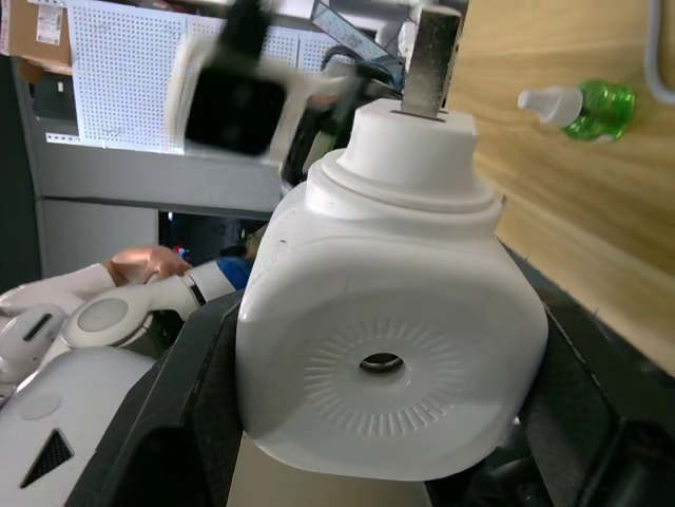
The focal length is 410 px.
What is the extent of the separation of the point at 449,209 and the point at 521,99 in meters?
0.295

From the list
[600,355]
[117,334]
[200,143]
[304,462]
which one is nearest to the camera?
[600,355]

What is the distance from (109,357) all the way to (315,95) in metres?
0.184

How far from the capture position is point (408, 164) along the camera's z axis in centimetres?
6.6

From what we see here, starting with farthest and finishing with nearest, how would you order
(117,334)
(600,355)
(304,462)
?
(117,334) → (304,462) → (600,355)

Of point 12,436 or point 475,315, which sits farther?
point 12,436

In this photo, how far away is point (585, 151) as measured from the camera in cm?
35.0

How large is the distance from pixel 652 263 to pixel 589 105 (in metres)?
0.124

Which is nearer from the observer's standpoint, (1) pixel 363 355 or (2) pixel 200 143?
(1) pixel 363 355

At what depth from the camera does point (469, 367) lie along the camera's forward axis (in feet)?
0.246

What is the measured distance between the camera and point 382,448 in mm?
85

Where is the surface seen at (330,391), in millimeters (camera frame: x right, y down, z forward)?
(-2, 26, 79)

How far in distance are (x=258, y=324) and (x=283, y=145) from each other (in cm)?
12.0

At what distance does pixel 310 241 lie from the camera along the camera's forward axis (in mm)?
66

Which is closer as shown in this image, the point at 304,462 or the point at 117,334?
the point at 304,462

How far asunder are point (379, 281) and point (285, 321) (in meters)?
0.017

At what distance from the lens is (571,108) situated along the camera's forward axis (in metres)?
0.303

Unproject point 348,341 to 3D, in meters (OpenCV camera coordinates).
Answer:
(0.002, 0.015, 0.073)

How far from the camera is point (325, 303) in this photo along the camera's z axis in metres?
0.068

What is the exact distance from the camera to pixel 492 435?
8.1cm

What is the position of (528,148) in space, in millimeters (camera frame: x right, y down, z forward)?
(201, -116, 433)

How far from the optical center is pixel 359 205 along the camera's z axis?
2.67 inches

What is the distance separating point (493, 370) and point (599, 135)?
32.1 cm
